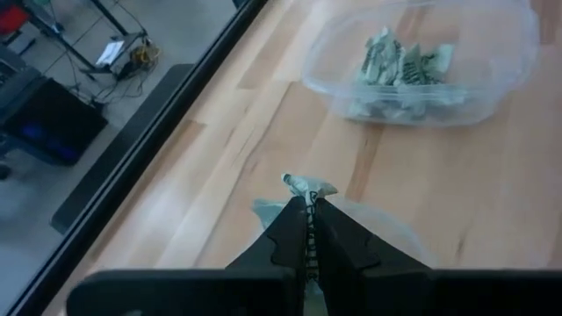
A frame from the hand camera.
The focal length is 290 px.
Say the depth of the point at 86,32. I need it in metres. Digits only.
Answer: 3.48
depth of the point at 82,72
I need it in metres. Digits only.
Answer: 2.79
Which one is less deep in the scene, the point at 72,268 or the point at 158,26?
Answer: point at 72,268
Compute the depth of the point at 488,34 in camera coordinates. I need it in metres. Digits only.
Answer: 0.23
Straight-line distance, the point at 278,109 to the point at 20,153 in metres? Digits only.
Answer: 3.37
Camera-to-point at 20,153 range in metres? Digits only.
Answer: 2.61
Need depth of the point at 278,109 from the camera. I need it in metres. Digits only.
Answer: 0.28
